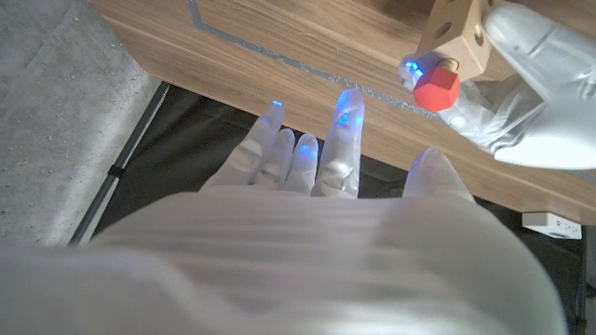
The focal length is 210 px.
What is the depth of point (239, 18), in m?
0.339
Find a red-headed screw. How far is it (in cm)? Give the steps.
Pixel: (436, 90)
Edge pixels: (422, 75), (458, 93)
Apparent size = √((458 − 422)² + (93 − 75)²) = 40 px
Actual size ≈ 2.2 cm
Distance from the camera = focal length × actual size / apparent size = 210 × 2.2 / 40 = 11.6 cm
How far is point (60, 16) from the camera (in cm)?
38.2
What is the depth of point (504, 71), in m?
0.299
